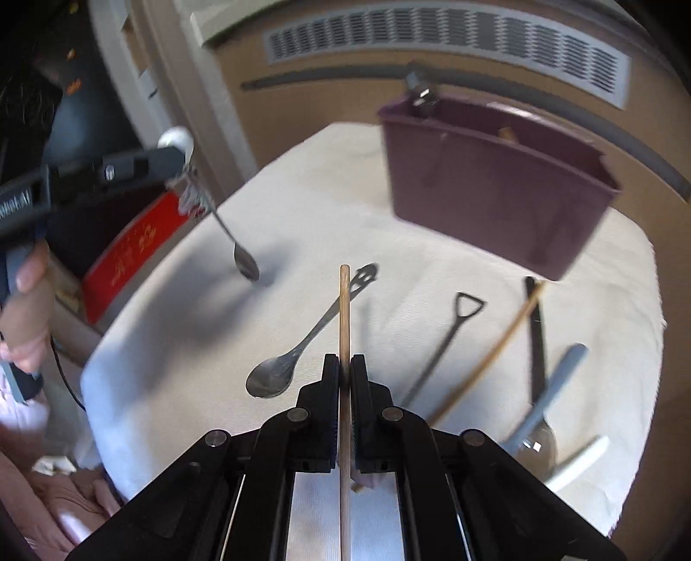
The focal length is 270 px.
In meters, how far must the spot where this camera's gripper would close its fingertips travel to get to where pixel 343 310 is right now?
0.031

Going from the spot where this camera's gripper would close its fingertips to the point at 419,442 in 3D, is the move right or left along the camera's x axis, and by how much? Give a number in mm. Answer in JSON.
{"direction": "right", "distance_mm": 20}

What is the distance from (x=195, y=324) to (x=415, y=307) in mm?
191

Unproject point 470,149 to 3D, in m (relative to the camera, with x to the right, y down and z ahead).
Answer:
(0.083, -0.093, 0.142)

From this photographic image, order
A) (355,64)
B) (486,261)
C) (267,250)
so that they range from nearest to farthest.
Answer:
(486,261) → (267,250) → (355,64)

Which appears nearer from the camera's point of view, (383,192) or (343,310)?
(343,310)

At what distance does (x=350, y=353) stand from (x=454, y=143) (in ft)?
0.523

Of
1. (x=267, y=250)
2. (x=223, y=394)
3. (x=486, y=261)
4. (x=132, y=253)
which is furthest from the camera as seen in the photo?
(x=132, y=253)

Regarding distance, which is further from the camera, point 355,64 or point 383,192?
point 355,64

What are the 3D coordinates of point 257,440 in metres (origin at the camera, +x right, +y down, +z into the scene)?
(-0.024, 0.041, 0.063)

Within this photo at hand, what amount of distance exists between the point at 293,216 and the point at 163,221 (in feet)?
5.392

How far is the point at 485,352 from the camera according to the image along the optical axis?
0.160m

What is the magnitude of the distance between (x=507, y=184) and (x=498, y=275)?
0.076 m

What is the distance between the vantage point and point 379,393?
92 millimetres

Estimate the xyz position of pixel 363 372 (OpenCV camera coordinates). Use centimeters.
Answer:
(0.8, 3.2, 10.3)

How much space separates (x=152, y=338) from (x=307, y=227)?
0.199 metres

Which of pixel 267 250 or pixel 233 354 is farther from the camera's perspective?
pixel 267 250

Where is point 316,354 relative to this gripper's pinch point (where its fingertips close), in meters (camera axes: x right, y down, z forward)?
(-0.020, 0.007, 0.054)

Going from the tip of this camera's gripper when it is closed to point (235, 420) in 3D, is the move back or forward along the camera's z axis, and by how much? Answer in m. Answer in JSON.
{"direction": "forward", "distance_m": 0.034}

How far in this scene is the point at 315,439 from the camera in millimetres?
68

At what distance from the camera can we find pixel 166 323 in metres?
0.224

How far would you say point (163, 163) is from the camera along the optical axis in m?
0.094

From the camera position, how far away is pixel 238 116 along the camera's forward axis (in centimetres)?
56.3

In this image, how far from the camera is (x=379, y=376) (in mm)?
167

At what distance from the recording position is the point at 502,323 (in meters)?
0.168

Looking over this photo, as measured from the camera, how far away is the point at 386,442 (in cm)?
6.9

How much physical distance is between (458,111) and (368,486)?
0.293 meters
